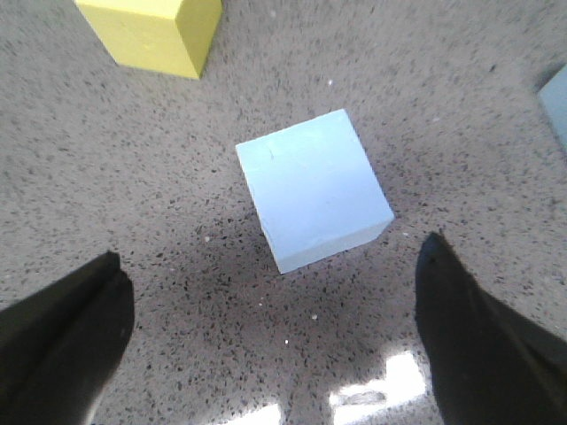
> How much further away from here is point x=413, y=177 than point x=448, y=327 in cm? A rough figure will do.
The gap is 18 centimetres.
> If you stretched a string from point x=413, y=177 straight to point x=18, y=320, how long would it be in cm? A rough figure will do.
That's roughly 23 centimetres.
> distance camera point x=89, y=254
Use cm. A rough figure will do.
Roughly 26 centimetres.
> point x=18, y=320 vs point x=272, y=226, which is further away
Point x=272, y=226 is further away.
